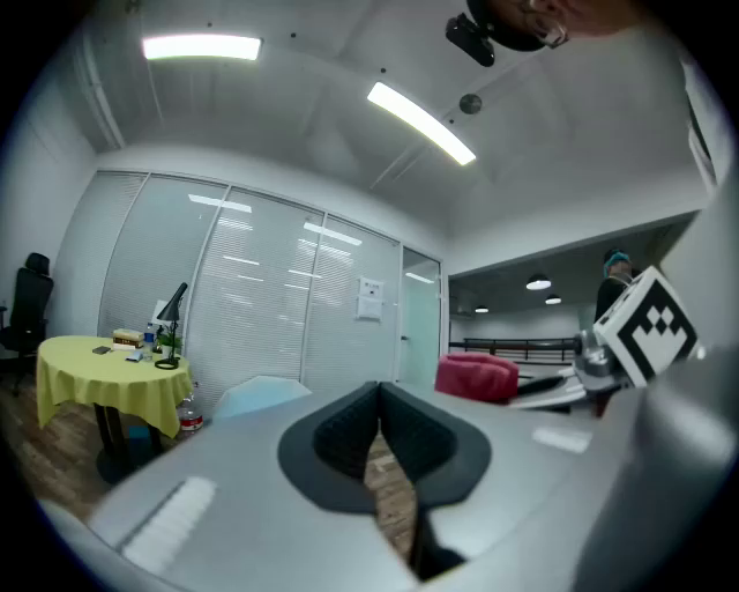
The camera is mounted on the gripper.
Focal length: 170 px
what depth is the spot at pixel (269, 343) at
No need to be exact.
144 cm.
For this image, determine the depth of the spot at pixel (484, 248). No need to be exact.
236 cm.
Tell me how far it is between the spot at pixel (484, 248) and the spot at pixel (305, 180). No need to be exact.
266 cm.
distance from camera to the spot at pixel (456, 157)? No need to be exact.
148 cm.
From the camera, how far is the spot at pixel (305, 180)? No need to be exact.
178 cm.
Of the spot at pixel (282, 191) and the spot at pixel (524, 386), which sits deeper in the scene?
The spot at pixel (282, 191).
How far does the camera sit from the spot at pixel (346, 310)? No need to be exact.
189 cm.
